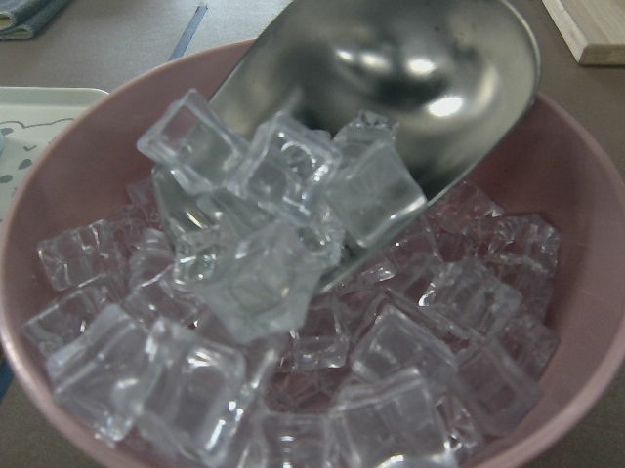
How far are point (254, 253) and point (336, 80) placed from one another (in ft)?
0.35

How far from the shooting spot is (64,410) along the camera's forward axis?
11.0 cm

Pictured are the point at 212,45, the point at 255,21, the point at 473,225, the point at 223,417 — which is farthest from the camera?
the point at 255,21

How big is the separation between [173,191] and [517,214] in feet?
0.47

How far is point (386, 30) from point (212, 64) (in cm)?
8.2

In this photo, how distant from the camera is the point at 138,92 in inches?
7.81

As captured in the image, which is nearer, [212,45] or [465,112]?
[465,112]

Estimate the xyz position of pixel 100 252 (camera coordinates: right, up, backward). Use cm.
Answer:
(-7.7, -0.6, -16.4)

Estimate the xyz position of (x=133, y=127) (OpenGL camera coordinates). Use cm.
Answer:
(-7.9, 4.8, -19.9)

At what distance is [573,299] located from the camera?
15.3cm

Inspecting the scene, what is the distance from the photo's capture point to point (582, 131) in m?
0.16

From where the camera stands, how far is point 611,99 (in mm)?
338

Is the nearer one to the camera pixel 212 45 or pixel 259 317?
pixel 259 317

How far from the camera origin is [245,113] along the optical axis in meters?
0.20

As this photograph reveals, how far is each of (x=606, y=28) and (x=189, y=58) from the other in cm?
35.3

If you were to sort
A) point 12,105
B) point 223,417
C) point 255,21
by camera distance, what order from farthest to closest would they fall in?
point 255,21, point 12,105, point 223,417

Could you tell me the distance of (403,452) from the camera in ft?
0.36

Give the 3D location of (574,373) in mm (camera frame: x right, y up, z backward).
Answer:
(69, -37, -120)

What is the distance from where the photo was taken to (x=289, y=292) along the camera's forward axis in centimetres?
12.0

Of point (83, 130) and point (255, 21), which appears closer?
point (83, 130)

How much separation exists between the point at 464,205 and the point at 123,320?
5.59 inches

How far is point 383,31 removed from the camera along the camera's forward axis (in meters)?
0.19

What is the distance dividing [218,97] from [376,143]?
0.297ft
